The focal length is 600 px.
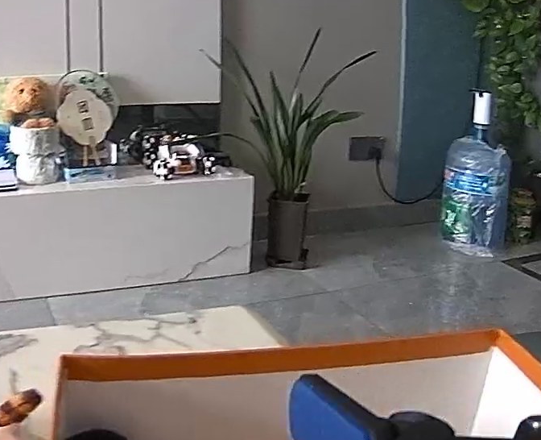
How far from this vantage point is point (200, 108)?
1899 millimetres

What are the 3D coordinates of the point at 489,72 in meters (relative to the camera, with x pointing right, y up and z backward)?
(0.936, 0.598, -2.360)

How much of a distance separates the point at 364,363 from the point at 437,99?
217.3 centimetres

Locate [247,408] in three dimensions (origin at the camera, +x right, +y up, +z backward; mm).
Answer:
(-11, -112, -352)

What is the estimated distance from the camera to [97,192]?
1546mm

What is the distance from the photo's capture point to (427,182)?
2.447 metres

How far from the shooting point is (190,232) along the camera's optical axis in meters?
1.707

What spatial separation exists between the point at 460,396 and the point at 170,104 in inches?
62.69

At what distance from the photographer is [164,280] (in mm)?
1715

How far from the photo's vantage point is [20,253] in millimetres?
1493

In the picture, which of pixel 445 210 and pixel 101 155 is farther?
pixel 445 210

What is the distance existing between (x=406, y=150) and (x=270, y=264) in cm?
81.8

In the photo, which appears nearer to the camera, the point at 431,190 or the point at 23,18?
the point at 23,18

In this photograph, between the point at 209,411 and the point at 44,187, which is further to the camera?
the point at 44,187

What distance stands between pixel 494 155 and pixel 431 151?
0.356m

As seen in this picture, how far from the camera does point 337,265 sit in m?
1.965

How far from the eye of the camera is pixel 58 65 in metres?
1.650

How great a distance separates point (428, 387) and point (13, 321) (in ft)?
4.222

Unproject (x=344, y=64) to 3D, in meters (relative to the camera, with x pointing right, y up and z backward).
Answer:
(0.285, 0.556, -2.135)

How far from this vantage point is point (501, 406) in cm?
38.0

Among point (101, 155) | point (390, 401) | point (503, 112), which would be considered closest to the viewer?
point (390, 401)

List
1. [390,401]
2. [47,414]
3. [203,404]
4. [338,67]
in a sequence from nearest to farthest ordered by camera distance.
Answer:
[203,404] → [390,401] → [47,414] → [338,67]

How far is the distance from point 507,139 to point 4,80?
190.2 centimetres
